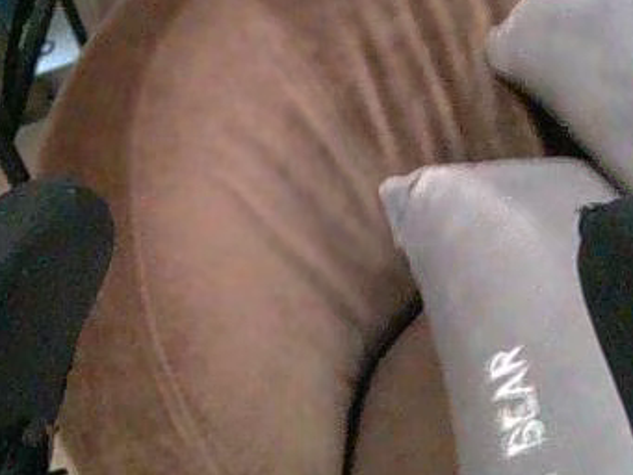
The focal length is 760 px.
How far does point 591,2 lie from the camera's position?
1.633 feet

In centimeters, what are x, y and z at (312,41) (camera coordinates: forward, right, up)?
(58.4, -0.3, 15.4)

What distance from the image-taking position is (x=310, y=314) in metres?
0.56

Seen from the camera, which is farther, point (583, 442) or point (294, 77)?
point (294, 77)

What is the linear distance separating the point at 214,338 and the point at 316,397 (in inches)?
4.42

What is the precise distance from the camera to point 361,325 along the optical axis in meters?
0.63

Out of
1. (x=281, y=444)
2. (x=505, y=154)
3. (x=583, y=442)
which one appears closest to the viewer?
(x=583, y=442)

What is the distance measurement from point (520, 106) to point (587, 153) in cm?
12.0

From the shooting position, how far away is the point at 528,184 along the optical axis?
1.755ft

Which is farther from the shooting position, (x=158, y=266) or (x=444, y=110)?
(x=444, y=110)

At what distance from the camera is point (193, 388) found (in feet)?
1.51

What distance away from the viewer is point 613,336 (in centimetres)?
9.9

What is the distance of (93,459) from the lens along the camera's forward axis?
45.6cm

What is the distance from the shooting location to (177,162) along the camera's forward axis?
50.1 cm

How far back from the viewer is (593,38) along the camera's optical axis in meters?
0.49

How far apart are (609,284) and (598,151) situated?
44.6 centimetres

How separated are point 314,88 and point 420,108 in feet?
0.31

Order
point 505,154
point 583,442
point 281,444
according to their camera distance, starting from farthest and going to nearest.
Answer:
point 505,154, point 281,444, point 583,442

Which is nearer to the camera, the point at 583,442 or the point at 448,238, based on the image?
the point at 583,442

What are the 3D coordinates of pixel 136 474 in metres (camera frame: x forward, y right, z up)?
(0.455, -0.106, -0.138)

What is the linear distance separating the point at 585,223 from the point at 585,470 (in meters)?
0.32

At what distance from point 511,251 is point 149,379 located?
0.778ft

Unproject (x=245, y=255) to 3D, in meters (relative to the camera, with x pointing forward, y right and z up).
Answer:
(0.516, -0.048, -0.011)
